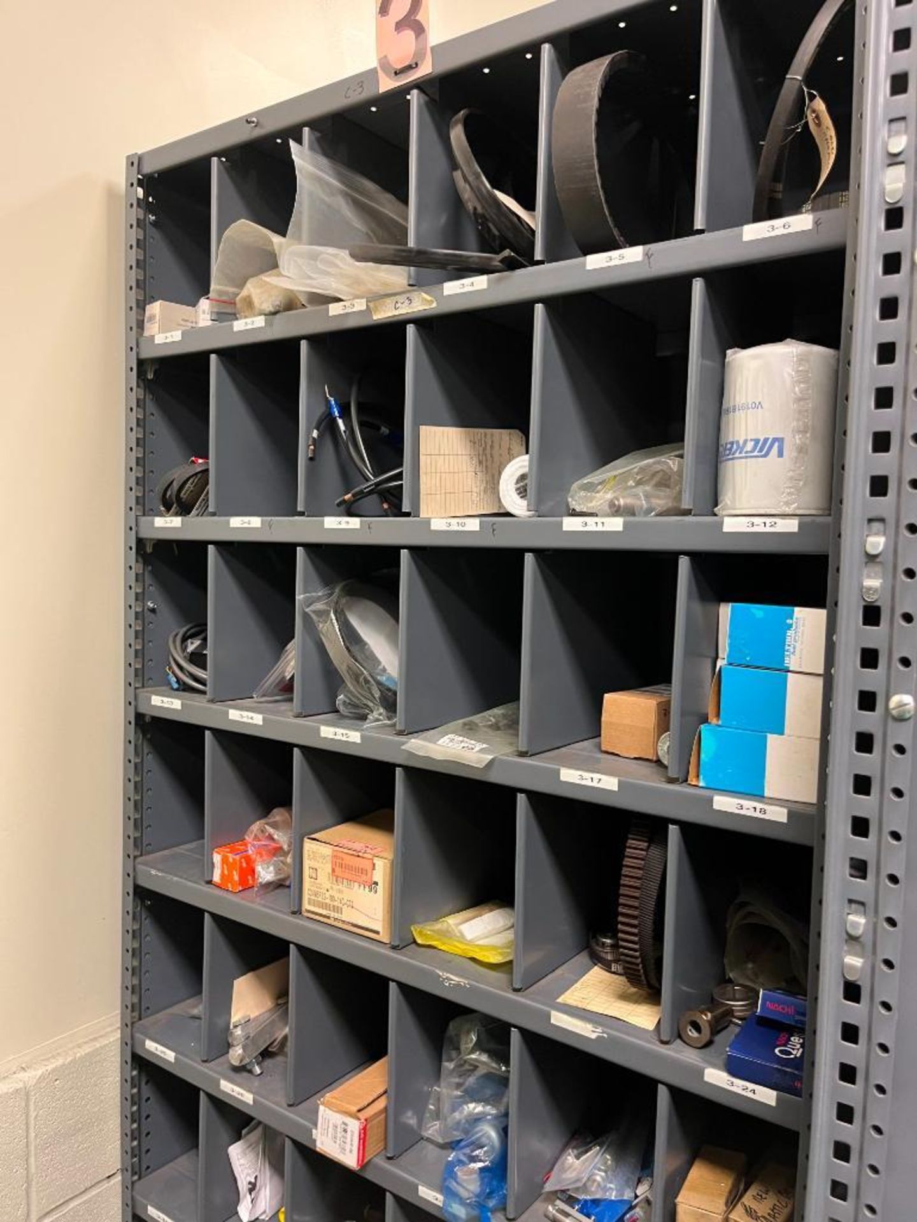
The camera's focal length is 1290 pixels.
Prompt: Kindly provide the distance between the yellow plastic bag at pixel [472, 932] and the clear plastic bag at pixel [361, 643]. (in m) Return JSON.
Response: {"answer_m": 0.40}

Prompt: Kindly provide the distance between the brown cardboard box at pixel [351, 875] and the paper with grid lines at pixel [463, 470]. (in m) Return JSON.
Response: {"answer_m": 0.53}

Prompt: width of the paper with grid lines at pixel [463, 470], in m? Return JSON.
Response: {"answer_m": 0.14}

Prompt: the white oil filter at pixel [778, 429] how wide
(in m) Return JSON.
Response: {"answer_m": 0.12}

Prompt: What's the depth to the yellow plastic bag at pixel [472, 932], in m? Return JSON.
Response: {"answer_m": 1.59}

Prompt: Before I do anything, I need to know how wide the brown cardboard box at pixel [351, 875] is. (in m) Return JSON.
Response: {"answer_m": 0.14}

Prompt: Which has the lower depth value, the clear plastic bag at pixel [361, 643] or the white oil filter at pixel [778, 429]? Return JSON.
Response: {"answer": "white oil filter"}

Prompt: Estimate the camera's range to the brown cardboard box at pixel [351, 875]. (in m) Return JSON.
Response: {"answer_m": 1.64}

